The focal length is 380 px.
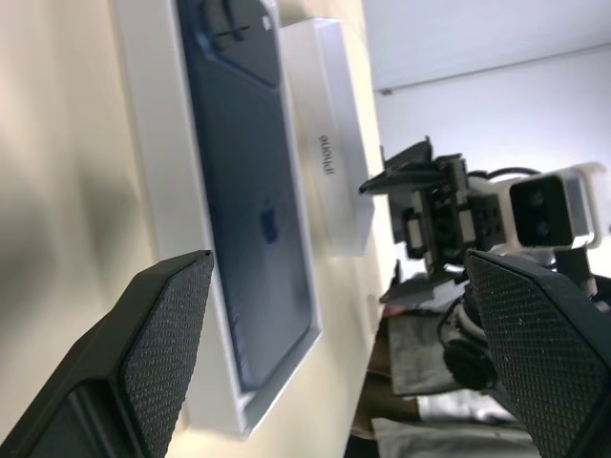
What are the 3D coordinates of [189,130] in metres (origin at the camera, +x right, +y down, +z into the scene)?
(-0.039, -0.034, 0.124)

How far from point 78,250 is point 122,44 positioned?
0.237 feet

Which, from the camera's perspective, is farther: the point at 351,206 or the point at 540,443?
the point at 351,206

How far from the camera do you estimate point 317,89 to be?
12.10 inches

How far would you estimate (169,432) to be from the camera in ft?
0.244

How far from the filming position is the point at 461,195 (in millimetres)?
225

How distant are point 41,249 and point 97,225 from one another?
0.018 metres

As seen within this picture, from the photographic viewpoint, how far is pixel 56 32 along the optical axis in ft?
0.353

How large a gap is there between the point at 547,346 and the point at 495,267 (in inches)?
0.96

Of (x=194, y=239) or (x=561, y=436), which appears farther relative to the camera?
(x=194, y=239)

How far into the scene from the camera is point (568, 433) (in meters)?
0.064

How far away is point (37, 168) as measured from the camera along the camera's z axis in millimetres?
99

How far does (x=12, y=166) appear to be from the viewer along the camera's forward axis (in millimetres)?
93

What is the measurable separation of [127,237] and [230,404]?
0.067 m

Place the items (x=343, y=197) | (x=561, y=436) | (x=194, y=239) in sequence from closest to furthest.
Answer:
(x=561, y=436) → (x=194, y=239) → (x=343, y=197)

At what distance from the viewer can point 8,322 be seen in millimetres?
89

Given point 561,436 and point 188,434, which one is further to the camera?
point 188,434

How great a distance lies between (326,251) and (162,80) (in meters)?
0.236

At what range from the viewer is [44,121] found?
0.102m

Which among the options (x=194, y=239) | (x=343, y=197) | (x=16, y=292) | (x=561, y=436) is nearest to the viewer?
(x=561, y=436)

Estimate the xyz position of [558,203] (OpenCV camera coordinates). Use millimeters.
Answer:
(132, -14, 192)

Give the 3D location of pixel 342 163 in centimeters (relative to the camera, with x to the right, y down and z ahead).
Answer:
(3.2, -5.9, 32.9)

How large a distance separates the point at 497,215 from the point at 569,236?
4.0cm
